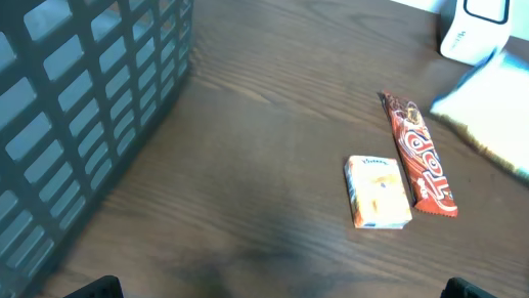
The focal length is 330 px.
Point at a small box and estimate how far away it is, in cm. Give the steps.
Location: (376, 188)
Endpoints: (371, 156), (384, 228)
Span in pixels = sqrt((384 - 371)^2 + (228 - 156)^2) = 73 px
Actual span: about 7.6 cm
Depth = focal length * actual span / span in pixels = 330 * 7.6 / 73 = 34.4 cm
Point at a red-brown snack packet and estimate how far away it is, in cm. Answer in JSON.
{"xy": [428, 181], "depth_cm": 35.8}
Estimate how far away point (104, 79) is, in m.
0.209
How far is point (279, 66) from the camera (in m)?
0.439
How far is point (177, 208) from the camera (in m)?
0.309
